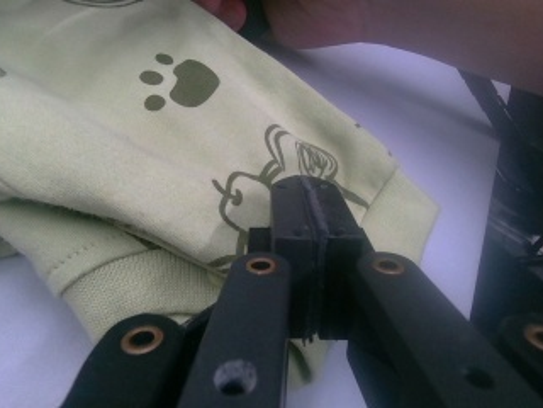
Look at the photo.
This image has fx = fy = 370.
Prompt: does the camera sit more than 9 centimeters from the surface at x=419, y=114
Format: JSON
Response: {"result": true}

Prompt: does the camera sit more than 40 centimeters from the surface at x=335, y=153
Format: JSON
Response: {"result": false}

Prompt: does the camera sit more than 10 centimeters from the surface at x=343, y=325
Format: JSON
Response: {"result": false}

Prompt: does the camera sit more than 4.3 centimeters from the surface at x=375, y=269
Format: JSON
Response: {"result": true}

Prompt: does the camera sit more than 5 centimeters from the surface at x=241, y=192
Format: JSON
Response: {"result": true}

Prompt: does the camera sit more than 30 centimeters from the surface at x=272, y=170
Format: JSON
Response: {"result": false}

